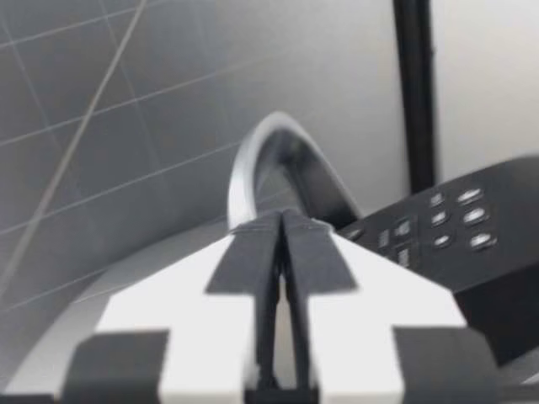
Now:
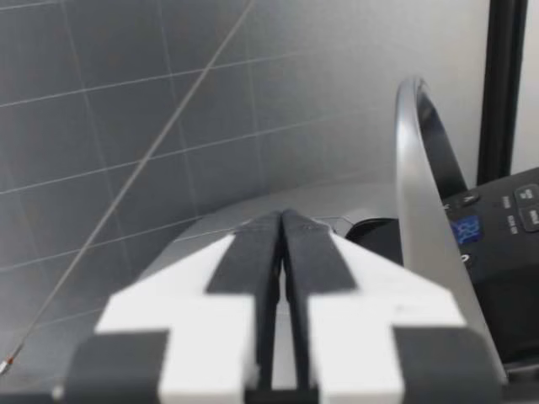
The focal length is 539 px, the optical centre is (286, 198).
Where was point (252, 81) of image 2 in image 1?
[140, 119]
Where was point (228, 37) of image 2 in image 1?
[103, 78]
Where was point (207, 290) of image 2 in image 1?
on the gripper
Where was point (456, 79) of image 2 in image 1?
[368, 83]
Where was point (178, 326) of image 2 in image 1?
on the gripper
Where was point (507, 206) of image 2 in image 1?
[385, 245]
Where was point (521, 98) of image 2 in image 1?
[441, 94]
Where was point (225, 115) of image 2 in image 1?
[116, 159]
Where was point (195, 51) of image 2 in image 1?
[69, 98]
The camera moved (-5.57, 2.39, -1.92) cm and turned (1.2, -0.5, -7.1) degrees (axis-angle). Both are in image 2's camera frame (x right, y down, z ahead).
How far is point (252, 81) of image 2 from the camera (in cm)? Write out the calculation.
Match in image 1: (140, 119)
Lens distortion: small
Without the rotation = (140, 119) rotated by (-1.2, 0.5, 7.1) degrees = (156, 114)
Parallax in x = 156 - 252 = -96 px
Pixels from centre = 156 - 286 = -130 px
Depth = (focal length * move right - pixels from centre * move ahead) / parallax = (539 * (-5.57) - (-130) * (-1.92)) / (-96) = (-3002.23 - 249.6) / (-96) = -3251.83 / (-96) = 33.9 cm
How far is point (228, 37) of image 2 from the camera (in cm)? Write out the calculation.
Match in image 1: (103, 78)
Lens distortion: small
Without the rotation = (103, 78) rotated by (-1.2, 0.5, 7.1) degrees = (124, 69)
Parallax in x = 124 - 228 = -104 px
Pixels from centre = 124 - 286 = -162 px
Depth = (focal length * move right - pixels from centre * move ahead) / parallax = (539 * (-5.57) - (-162) * (-1.92)) / (-104) = (-3002.23 - 311.04) / (-104) = -3313.27 / (-104) = 31.9 cm
